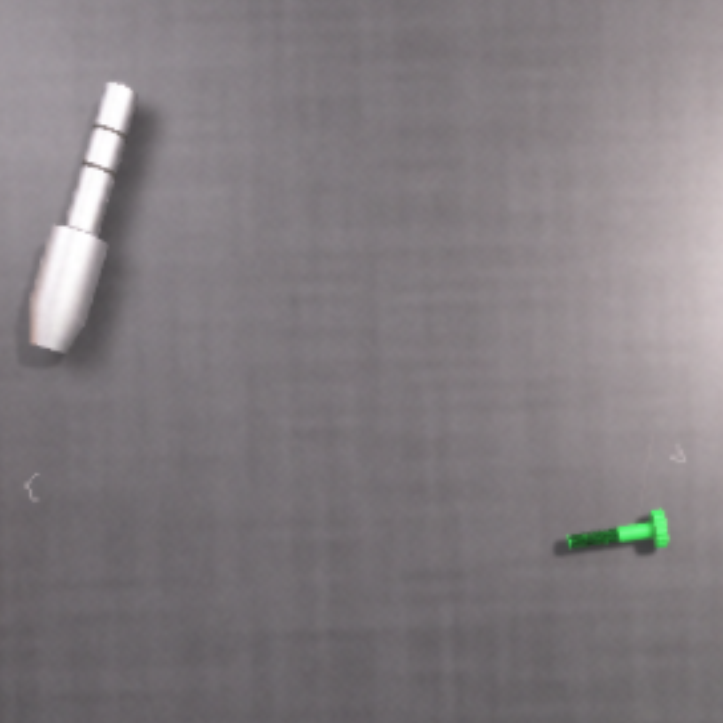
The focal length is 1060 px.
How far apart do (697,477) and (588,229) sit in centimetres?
5.3

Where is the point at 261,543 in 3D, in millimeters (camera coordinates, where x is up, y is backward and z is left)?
(-36, -206, 19)

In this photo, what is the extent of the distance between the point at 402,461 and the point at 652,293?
5.9 cm

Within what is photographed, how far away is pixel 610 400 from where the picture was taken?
20.2 cm

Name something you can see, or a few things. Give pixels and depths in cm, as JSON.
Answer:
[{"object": "bolt", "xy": [625, 532], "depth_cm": 19.3}, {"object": "plug", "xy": [81, 232], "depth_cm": 20.9}]

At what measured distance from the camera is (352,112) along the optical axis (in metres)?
0.22

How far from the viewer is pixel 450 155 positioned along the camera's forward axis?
0.21m

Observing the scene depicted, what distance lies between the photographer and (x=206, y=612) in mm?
206

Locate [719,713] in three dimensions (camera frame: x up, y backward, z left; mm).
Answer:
(-67, -191, -68)

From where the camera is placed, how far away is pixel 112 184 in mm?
215

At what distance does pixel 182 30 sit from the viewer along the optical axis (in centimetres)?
22.3

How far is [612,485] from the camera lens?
199 millimetres

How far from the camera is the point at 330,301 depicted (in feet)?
0.69
